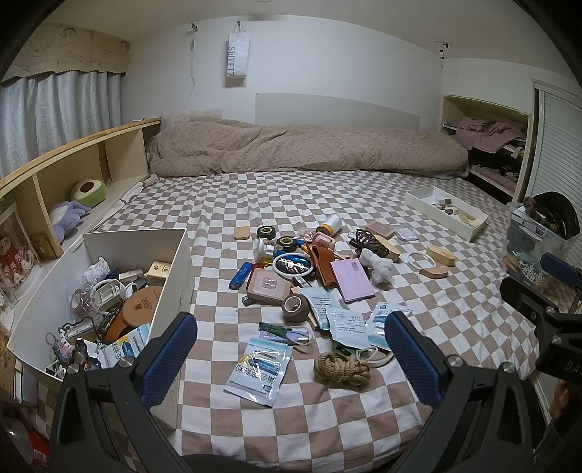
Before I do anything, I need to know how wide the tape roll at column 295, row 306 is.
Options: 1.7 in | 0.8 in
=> 1.7 in
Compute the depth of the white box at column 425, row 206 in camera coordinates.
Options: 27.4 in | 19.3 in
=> 27.4 in
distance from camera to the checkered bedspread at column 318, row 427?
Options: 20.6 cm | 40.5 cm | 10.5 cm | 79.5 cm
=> 20.6 cm
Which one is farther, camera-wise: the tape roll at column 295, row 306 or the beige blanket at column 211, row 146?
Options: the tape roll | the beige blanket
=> the beige blanket
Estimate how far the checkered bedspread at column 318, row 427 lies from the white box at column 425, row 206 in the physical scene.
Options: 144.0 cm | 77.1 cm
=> 77.1 cm
